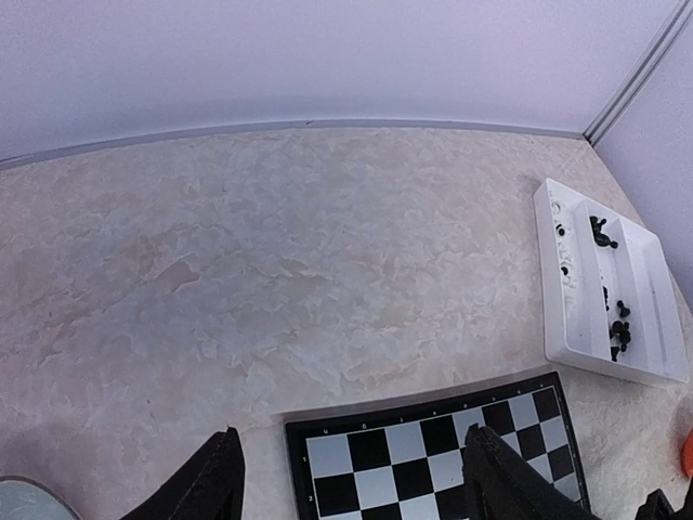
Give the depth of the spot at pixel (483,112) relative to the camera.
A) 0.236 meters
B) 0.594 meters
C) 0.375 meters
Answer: B) 0.594 meters
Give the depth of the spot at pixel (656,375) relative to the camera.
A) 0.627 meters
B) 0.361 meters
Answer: B) 0.361 meters
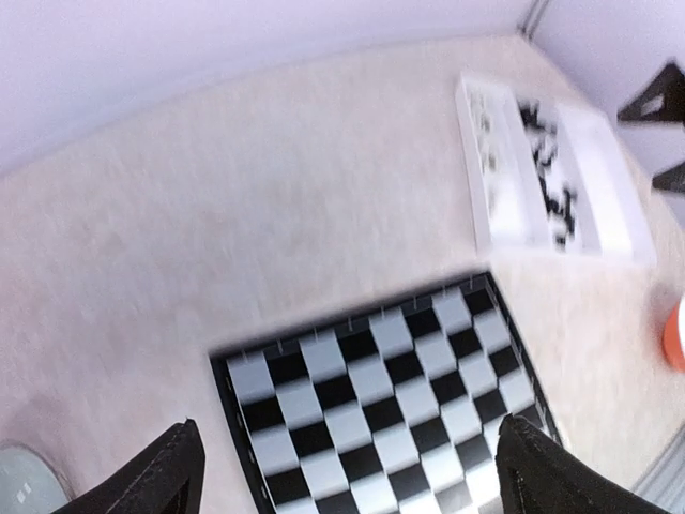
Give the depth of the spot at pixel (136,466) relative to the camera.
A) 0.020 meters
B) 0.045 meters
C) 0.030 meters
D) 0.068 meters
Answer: D) 0.068 meters
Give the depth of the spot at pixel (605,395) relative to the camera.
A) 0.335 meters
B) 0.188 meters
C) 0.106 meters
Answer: A) 0.335 meters
